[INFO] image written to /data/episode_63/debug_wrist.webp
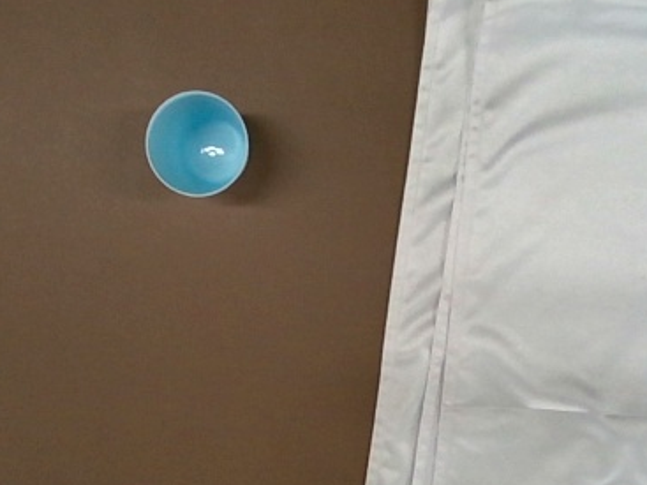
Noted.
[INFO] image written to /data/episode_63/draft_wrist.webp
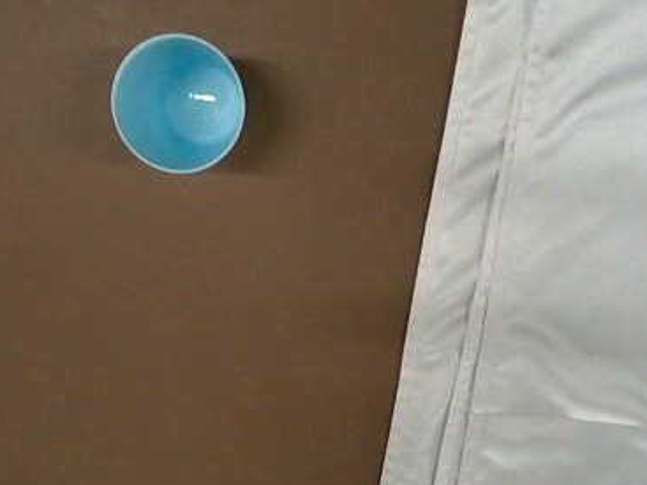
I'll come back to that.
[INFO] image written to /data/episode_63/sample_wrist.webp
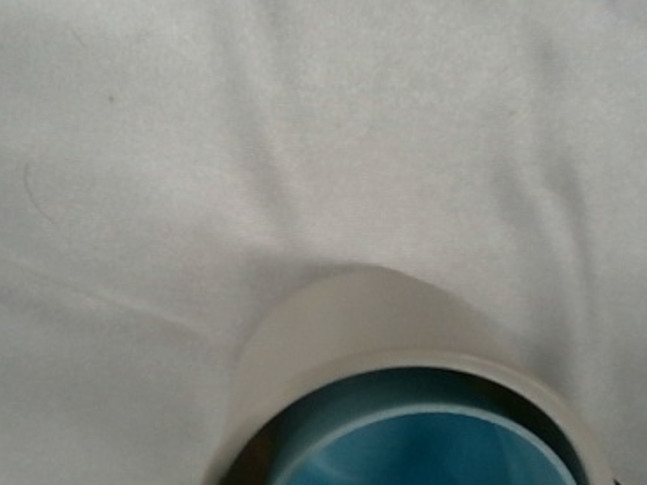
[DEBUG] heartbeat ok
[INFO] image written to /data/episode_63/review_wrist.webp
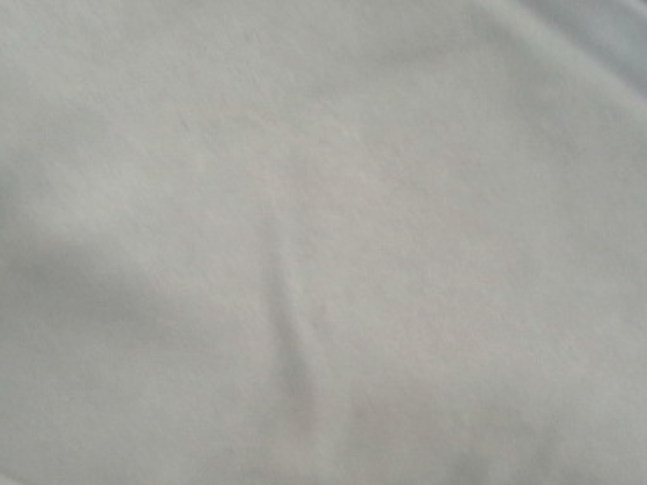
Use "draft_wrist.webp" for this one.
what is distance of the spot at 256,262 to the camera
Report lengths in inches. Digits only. 19.2
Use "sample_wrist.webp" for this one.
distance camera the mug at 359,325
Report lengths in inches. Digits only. 6.9
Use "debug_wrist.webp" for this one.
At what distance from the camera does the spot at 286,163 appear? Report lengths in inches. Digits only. 23.1
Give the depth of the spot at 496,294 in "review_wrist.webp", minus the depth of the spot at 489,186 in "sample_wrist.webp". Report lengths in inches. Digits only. 4.3
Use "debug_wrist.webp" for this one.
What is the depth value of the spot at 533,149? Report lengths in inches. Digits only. 22.9
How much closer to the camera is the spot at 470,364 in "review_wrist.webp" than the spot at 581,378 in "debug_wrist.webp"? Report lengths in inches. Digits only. 10.3
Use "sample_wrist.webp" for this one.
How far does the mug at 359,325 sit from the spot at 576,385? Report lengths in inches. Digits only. 4.0
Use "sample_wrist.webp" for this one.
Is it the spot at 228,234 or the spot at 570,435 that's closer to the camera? spot at 570,435
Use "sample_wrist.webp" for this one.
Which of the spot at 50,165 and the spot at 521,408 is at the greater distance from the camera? spot at 50,165
